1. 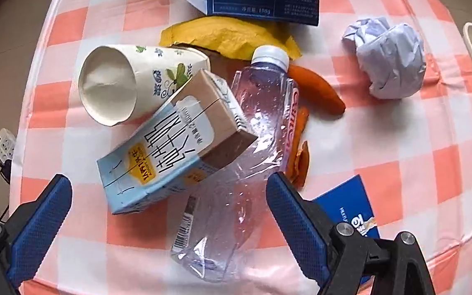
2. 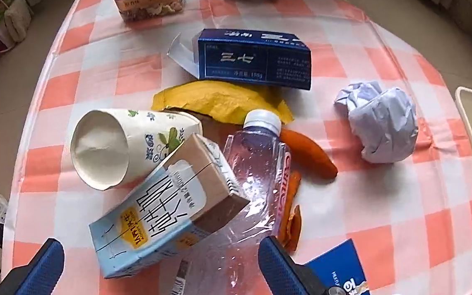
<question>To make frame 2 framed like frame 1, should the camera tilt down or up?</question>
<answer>down</answer>
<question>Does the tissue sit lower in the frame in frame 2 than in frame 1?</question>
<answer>yes</answer>
